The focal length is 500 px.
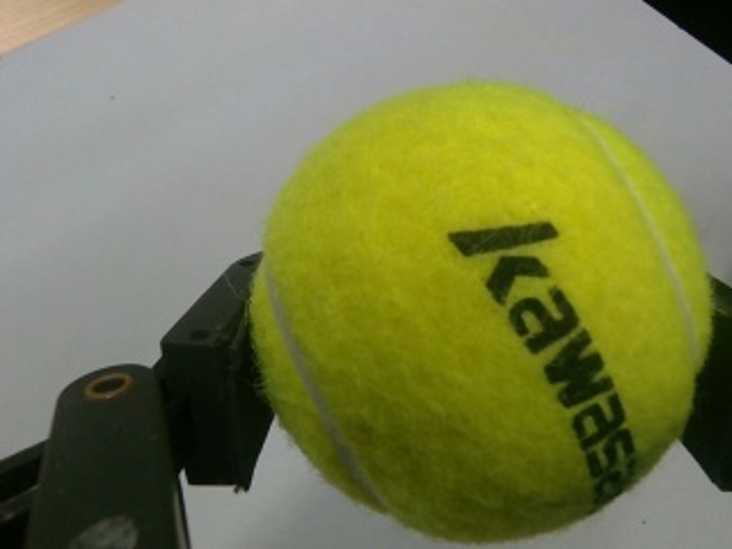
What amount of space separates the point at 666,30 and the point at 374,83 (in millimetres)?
261

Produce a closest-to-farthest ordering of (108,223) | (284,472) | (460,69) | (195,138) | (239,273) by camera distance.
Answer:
(239,273), (284,472), (108,223), (195,138), (460,69)

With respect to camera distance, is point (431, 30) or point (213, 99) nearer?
point (213, 99)

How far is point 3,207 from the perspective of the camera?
0.232 m

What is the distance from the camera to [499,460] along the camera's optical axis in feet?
0.144

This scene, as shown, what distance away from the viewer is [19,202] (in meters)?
0.234

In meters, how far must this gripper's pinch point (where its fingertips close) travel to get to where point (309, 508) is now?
0.135

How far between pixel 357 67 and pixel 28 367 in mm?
229

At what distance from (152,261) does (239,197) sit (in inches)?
2.01

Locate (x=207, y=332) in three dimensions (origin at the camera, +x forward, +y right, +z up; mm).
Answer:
(77, -24, -9)

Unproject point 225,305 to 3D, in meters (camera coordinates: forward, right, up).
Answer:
(0.085, -0.023, -0.005)

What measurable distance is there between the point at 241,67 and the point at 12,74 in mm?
110

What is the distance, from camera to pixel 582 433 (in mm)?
43

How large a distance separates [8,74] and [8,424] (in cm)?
17.3

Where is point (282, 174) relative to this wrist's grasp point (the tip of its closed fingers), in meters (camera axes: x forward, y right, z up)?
(0.152, -0.062, 0.054)

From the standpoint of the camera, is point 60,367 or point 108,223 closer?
point 60,367

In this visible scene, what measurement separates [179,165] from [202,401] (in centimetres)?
20.4

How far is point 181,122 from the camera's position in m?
0.265

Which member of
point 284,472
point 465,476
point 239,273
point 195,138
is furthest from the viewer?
point 195,138

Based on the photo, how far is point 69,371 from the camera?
208 millimetres

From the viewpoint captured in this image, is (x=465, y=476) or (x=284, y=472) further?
(x=284, y=472)

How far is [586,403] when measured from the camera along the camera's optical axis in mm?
42

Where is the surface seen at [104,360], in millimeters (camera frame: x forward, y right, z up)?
(211, -107, -35)

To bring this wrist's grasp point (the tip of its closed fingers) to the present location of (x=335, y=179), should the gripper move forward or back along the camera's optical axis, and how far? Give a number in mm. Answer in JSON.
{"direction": "back", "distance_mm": 62}

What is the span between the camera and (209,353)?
2.90 inches

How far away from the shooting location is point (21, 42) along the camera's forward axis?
29.2 cm

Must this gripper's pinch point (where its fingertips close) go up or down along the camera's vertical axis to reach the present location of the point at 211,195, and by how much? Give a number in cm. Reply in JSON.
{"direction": "up", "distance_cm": 4.1}
